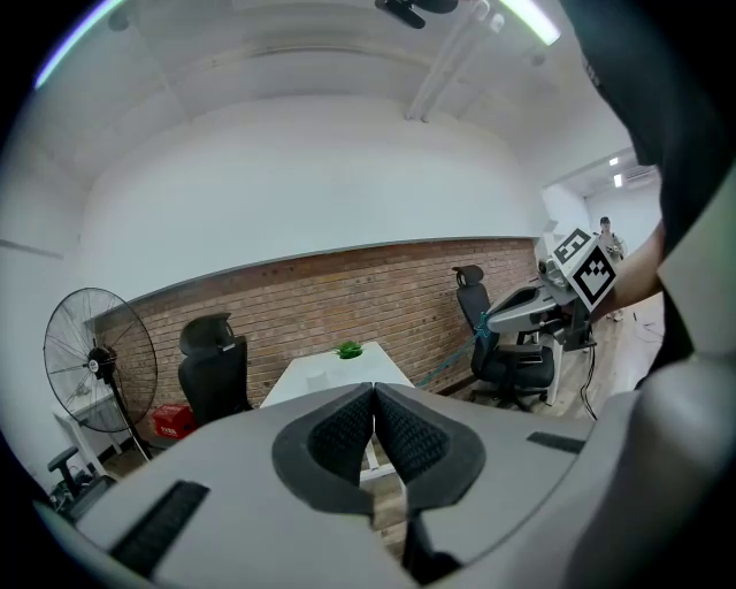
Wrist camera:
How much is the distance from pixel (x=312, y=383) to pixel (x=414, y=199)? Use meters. 1.394 m.
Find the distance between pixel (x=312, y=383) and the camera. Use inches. 23.6 in.
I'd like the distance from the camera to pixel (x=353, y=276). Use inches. 49.5 in.
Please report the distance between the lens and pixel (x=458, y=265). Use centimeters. 152.5 cm.
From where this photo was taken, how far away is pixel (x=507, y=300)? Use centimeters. 23.7 cm.
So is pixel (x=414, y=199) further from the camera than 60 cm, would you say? Yes.
